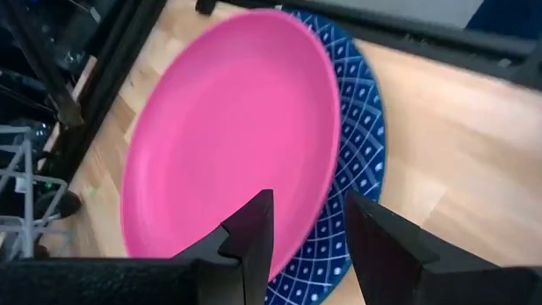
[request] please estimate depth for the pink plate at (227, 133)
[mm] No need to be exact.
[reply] 211 mm.
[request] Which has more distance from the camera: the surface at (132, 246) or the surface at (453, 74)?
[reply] The surface at (132, 246).
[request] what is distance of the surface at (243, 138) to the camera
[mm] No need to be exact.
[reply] 200 mm.
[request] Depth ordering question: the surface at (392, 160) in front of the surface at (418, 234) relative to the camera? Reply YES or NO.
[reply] NO.
